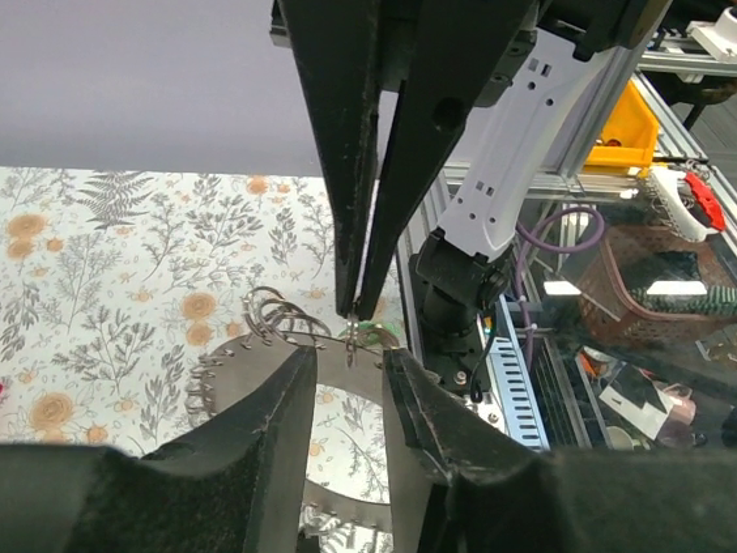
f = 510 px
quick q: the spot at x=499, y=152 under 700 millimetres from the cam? yep
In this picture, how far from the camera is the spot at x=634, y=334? It's 63.8 centimetres away.
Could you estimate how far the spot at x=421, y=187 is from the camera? 13.3 centimetres, roughly.
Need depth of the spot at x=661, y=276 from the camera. Roughly 71.3 centimetres.
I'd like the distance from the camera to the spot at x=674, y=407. Maybe 57.5 centimetres.
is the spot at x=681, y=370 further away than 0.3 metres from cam yep
